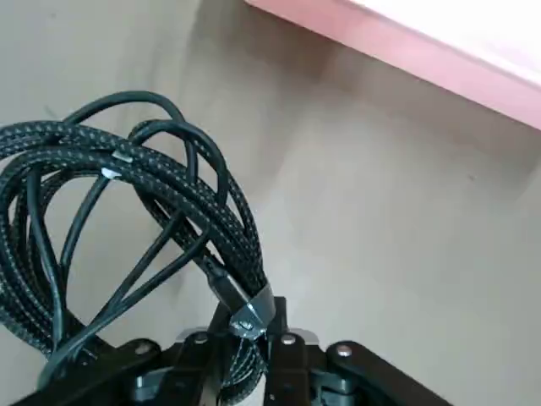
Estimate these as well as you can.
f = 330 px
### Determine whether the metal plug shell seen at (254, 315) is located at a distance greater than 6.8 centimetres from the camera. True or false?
True.

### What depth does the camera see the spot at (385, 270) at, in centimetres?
32 centimetres.

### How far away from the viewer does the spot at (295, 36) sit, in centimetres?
28 centimetres.

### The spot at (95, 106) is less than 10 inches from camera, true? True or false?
True.

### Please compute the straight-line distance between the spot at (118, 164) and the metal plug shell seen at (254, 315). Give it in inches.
3 inches.

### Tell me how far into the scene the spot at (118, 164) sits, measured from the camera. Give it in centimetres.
12 centimetres.

